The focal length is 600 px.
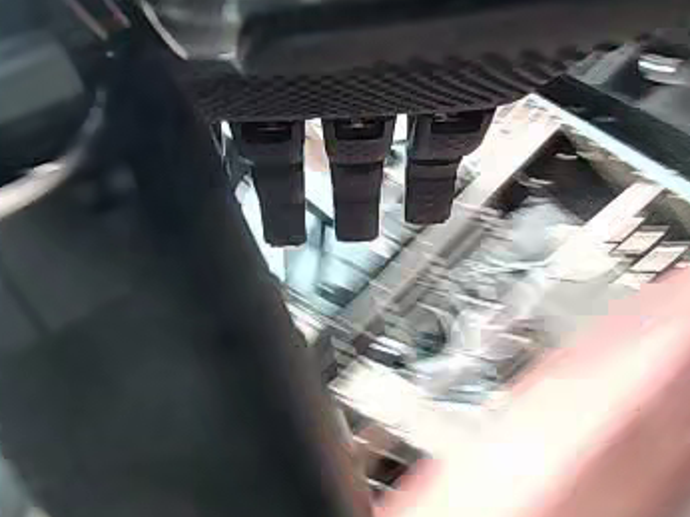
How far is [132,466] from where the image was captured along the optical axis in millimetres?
56

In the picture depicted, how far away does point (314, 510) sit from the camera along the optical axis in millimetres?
66

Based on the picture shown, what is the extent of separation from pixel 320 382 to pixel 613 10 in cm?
4.6

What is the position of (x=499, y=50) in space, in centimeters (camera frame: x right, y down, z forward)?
(1.5, -2.0, 6.0)

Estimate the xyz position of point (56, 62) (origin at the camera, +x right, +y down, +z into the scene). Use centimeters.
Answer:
(-2.2, -1.5, 4.6)

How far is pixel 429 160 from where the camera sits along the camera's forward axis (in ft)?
0.488

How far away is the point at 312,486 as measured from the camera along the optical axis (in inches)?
2.55

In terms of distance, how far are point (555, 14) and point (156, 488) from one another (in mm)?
57

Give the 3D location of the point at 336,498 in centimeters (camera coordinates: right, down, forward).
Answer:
(-0.1, 2.8, 6.8)

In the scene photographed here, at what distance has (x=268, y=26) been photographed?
5.1cm

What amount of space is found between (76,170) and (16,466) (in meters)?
0.031

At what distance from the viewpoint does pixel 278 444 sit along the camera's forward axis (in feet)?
0.198

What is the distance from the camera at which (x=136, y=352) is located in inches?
2.02

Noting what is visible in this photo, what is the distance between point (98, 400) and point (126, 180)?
0.020 metres

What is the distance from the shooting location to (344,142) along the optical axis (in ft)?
0.475

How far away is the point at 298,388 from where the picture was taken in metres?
0.062
